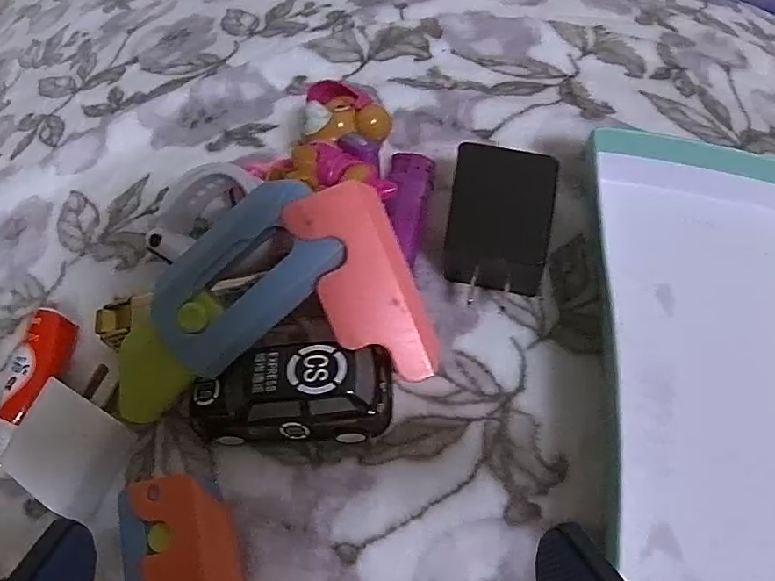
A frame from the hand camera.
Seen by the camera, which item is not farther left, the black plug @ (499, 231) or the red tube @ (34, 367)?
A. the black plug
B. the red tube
A.
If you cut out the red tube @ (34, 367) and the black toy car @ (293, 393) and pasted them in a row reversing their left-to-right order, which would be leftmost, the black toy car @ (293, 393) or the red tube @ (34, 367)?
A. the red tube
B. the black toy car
B.
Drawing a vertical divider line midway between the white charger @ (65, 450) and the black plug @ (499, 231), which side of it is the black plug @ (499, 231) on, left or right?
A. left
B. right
B.
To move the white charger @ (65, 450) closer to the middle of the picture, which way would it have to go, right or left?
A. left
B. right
B.
